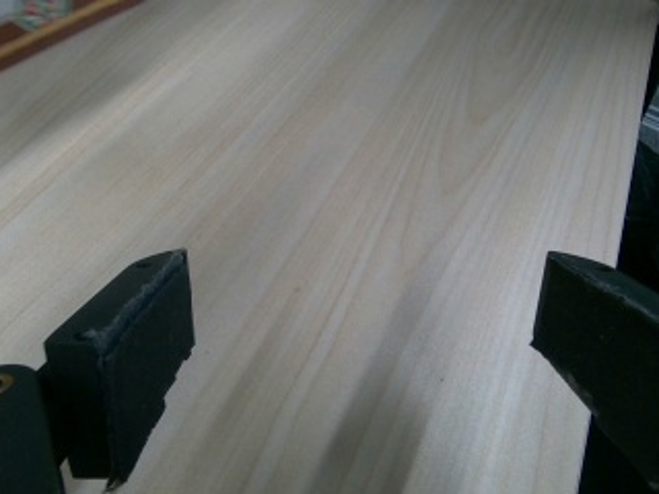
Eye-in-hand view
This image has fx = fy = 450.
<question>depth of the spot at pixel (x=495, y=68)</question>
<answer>Approximately 21.2cm.</answer>
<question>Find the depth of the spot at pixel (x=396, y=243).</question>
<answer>Approximately 15.7cm.</answer>
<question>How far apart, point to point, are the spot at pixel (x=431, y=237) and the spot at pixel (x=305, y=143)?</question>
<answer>Approximately 6.0cm.</answer>
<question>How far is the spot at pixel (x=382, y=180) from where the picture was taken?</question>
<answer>Approximately 17.0cm.</answer>
